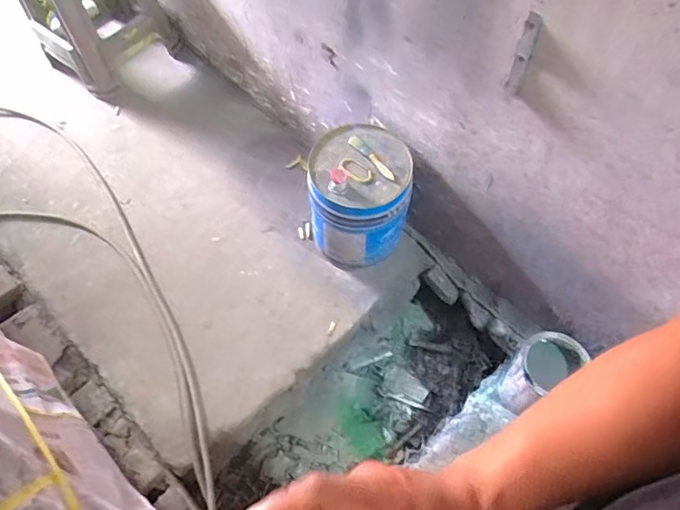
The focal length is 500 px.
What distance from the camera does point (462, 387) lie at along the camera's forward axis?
1.634 m

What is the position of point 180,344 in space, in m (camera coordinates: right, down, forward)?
(-0.458, 0.258, 1.436)

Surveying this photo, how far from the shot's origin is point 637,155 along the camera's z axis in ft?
2.825

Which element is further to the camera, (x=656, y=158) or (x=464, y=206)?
(x=464, y=206)

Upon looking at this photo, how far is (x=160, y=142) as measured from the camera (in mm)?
1826

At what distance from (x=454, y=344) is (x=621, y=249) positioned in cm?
78.9

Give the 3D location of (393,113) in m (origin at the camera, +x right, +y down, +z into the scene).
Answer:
(0.148, -0.386, 1.362)

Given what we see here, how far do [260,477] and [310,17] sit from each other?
4.331 ft

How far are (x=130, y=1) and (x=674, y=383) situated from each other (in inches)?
93.15

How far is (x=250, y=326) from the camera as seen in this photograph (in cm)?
149.1

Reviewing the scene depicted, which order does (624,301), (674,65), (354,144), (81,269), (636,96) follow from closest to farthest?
(674,65), (636,96), (624,301), (354,144), (81,269)

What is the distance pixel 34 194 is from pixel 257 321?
2.927 ft

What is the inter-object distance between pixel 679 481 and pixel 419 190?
1241 mm

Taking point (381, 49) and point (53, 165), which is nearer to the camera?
point (381, 49)

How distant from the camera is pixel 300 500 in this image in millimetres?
281

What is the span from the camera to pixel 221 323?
1493 mm

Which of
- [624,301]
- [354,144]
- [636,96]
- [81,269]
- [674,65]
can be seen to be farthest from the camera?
[81,269]

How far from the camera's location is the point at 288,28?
1.435 metres

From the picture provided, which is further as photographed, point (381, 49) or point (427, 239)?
point (427, 239)

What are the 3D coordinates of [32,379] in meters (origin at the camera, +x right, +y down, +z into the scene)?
(-0.619, 0.251, 1.013)

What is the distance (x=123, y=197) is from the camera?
1677 millimetres

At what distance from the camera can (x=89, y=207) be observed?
164.9 cm

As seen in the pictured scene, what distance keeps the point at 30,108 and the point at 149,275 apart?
102.1cm
